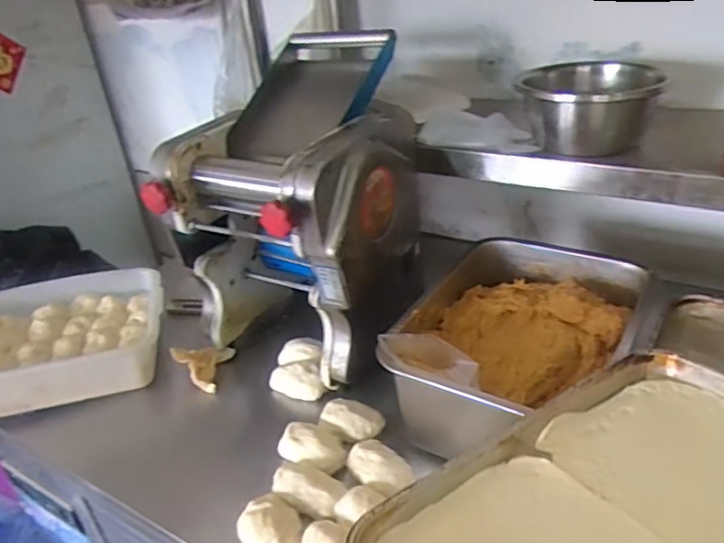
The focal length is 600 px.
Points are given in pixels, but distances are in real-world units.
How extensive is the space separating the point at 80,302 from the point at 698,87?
1.074 metres

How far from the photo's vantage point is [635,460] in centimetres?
50.7

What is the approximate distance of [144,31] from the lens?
152.0cm

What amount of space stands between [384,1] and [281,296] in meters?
0.604

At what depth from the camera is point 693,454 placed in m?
0.509

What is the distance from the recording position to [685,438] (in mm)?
528

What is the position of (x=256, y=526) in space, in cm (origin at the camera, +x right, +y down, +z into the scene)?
(-11.7, 28.3, 65.9)

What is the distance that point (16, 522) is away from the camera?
1196 mm

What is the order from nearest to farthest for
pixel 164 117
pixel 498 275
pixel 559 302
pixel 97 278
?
pixel 559 302, pixel 498 275, pixel 97 278, pixel 164 117

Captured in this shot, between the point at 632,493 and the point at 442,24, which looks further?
the point at 442,24

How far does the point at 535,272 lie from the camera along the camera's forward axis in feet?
3.006

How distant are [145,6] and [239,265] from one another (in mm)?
653

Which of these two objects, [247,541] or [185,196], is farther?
[185,196]

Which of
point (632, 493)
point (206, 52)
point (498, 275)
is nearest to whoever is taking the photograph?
point (632, 493)

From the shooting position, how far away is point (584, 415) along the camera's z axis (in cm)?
56.2

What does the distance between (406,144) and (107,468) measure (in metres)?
0.699

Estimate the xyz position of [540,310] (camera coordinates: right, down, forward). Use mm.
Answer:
(243, 53, 823)

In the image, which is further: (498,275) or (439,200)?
(439,200)

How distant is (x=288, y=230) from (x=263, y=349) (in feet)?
1.275

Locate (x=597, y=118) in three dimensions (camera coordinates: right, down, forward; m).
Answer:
(0.309, -0.200, 0.791)

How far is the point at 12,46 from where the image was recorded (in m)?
1.519

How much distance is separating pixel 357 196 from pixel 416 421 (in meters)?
0.291

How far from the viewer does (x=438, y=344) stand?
65.8cm
